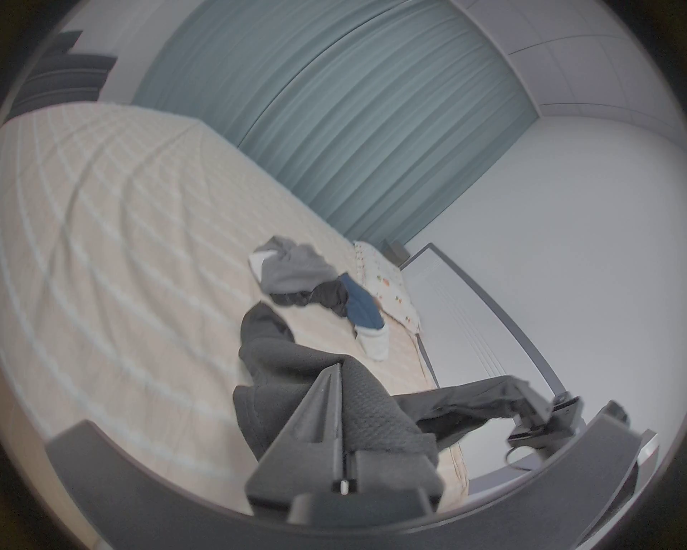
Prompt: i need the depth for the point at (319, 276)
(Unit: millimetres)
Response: approximately 480 millimetres

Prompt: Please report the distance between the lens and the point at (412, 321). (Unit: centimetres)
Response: approximately 95.2 centimetres

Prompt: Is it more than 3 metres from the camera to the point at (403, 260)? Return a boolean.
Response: false

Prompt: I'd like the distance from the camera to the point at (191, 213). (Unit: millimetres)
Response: approximately 380 millimetres

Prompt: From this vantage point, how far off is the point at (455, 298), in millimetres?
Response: approximately 927 millimetres

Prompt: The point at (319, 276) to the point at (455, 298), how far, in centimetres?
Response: approximately 82.9 centimetres

